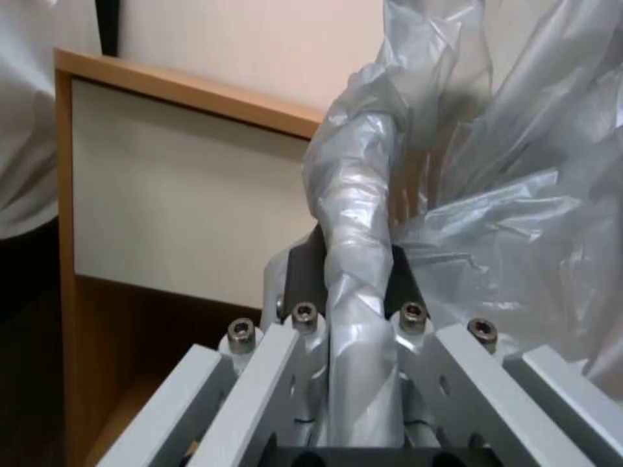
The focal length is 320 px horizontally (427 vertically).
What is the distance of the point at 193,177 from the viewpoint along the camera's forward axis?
31.0cm

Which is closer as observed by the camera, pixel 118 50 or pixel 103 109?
pixel 103 109

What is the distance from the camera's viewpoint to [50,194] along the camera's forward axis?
0.38 metres

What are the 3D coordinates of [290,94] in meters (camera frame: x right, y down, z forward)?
(-0.044, -0.200, 0.615)

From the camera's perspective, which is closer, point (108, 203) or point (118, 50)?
point (108, 203)

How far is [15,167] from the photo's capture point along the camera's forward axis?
319 millimetres

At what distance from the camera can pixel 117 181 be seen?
30.4cm

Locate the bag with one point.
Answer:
(357, 278)

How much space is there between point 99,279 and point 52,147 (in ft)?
0.47

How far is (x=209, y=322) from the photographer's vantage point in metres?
0.68

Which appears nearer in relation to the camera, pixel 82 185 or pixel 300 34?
pixel 82 185

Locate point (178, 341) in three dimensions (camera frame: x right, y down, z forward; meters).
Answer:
(-0.265, 0.160, 0.623)

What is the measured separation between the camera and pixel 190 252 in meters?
0.33

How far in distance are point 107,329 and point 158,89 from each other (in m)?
0.27

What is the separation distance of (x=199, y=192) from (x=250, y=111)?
0.08 m

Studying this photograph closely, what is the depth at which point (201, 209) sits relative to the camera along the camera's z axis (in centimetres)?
31.8

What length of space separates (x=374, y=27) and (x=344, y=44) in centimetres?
6.2

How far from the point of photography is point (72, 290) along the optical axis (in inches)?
12.98
